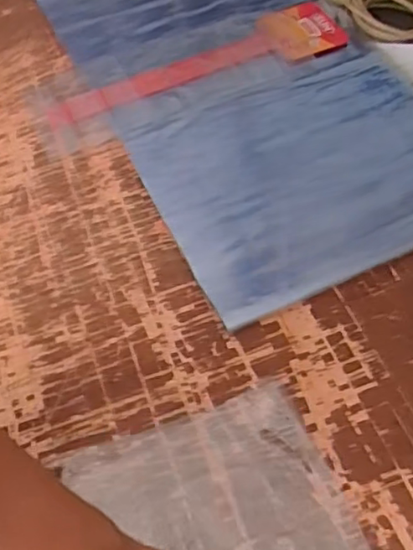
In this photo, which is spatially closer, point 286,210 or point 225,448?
point 225,448

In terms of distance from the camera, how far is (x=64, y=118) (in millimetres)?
768

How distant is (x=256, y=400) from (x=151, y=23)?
0.58m

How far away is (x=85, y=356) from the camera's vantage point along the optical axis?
60.4 cm

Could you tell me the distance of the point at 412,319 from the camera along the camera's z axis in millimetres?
632

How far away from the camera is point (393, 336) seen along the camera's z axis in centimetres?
62.2

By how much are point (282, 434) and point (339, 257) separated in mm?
202

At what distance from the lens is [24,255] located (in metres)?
0.66

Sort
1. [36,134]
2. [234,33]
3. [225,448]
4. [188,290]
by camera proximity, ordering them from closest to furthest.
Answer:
[225,448], [188,290], [36,134], [234,33]

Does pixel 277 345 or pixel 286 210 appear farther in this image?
pixel 286 210

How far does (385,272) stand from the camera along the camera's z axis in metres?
0.66

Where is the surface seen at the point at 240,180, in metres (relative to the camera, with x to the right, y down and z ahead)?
(0.040, -0.110, 0.704)

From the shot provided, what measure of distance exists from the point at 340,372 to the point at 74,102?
0.47 m

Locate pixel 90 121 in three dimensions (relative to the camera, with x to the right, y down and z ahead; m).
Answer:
(-0.150, -0.196, 0.764)

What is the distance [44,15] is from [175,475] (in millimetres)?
678

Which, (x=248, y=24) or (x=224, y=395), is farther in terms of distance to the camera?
(x=248, y=24)

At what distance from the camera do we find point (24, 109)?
782 millimetres

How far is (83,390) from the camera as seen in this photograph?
58.6cm

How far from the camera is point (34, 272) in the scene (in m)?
0.65

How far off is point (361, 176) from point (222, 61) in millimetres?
256

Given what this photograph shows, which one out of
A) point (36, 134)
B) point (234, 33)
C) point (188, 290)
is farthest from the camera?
point (234, 33)

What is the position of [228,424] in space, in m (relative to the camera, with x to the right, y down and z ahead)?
(0.019, 0.136, 0.571)

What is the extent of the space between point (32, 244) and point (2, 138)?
0.576ft
